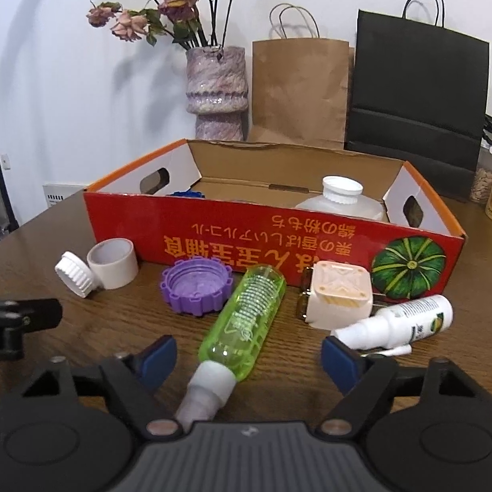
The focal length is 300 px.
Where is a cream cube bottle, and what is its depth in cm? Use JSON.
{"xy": [339, 296], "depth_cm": 18.9}
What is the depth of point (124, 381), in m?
0.073
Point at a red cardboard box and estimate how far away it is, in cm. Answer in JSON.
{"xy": [249, 238], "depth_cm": 22.6}
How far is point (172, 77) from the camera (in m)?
0.639
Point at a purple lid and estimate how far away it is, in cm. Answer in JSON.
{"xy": [195, 286], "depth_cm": 21.9}
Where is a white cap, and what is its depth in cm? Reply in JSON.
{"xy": [75, 274], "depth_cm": 20.8}
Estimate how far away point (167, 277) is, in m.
0.220
